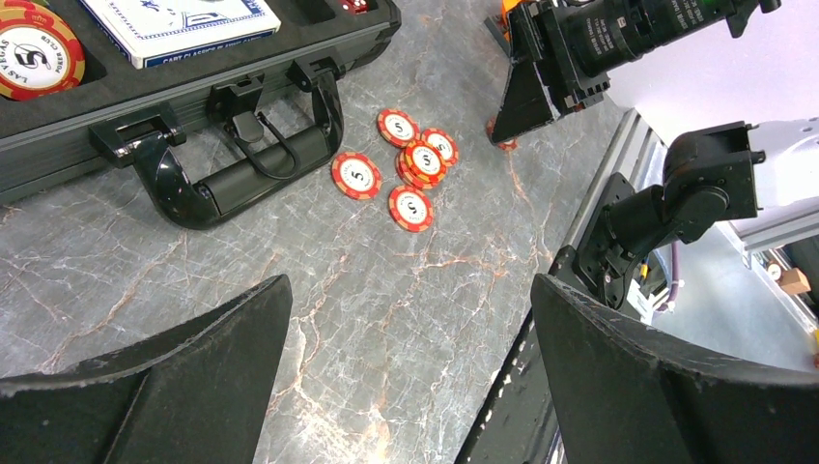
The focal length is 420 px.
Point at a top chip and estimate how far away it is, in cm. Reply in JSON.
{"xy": [399, 130], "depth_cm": 35.1}
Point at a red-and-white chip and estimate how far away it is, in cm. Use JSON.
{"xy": [356, 174], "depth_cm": 31.2}
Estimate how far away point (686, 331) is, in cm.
47.8
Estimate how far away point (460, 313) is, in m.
0.315
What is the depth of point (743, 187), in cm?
34.7
